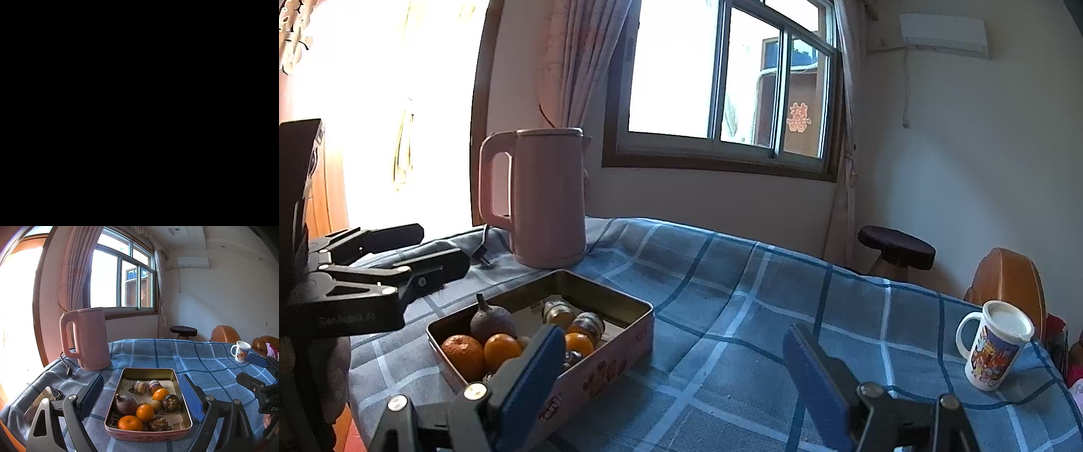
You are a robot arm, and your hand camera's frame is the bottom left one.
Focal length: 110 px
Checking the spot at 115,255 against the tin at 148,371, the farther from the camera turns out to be the spot at 115,255.
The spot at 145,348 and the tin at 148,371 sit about 19.0 centimeters from each other.
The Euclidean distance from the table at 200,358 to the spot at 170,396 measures 32.8 centimeters.
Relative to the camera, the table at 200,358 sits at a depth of 44.7 centimeters.
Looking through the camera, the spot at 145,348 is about 49.1 centimeters away.
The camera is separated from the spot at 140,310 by 198.8 centimeters.
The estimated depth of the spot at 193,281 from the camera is 203.6 centimeters.
